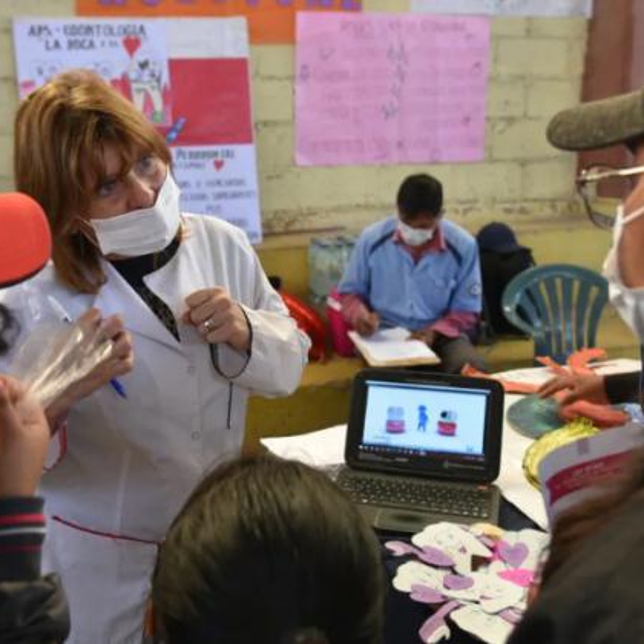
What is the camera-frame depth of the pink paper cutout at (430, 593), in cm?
131.8
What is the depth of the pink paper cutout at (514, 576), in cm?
136.9
